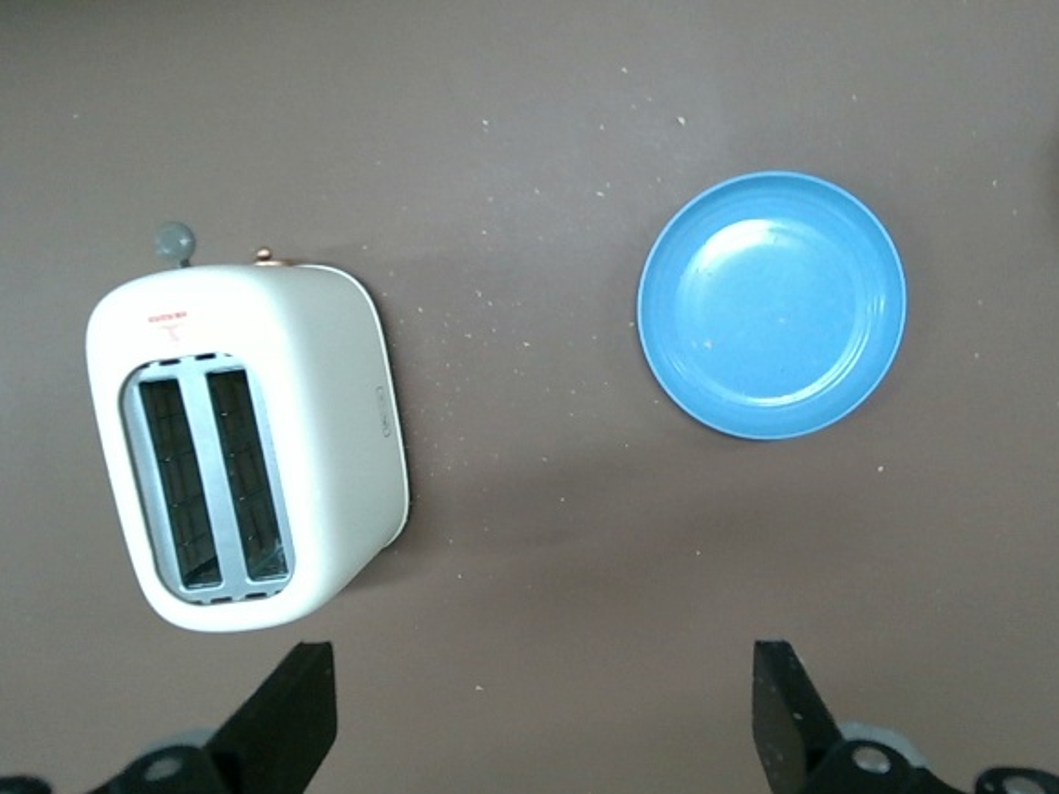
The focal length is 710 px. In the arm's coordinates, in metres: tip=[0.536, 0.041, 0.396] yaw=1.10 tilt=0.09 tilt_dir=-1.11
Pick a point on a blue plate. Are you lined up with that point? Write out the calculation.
Blue plate: at (774, 284)
Where the gripper would land: (605, 386)
Gap right in the picture ≈ 0.131 m
Gap up in the picture ≈ 0.077 m
Picture right, in the arm's axes = (cos(yaw), sin(yaw)) = (cos(1.10), sin(1.10)) = (0.454, 0.891)
Picture up, in the arm's axes = (-sin(yaw), cos(yaw)) = (-0.891, 0.454)
Move = gap right * picture right + gap up * picture up = 0.131 * (0.454, 0.891) + 0.077 * (-0.891, 0.454) = (-0.009, 0.152) m
New position = tip + move = (0.536, 0.041) + (-0.009, 0.152) = (0.527, 0.193) m
Length of the move = sqrt((-0.009)^2 + 0.152^2) = 0.152 m
Lined up (within 0.02 m)? 0.152 >= 0.02, so no
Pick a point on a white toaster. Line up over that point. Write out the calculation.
White toaster: at (242, 385)
Where the gripper would land: (605, 386)
Gap right in the picture ≈ -0.213 m
Gap up in the picture ≈ 0.026 m
Picture right, in the arm's axes = (cos(yaw), sin(yaw)) = (cos(1.10), sin(1.10)) = (0.454, 0.891)
Picture up, in the arm's axes = (-sin(yaw), cos(yaw)) = (-0.891, 0.454)
Move = gap right * picture right + gap up * picture up = -0.213 * (0.454, 0.891) + 0.026 * (-0.891, 0.454) = (-0.120, -0.178) m
New position = tip + move = (0.536, 0.041) + (-0.120, -0.178) = (0.416, -0.137) m
Length of the move = sqrt((-0.120)^2 + (-0.178)^2) = 0.215 m
Already lined up (within 0.02 m)? 0.215 >= 0.02, so no
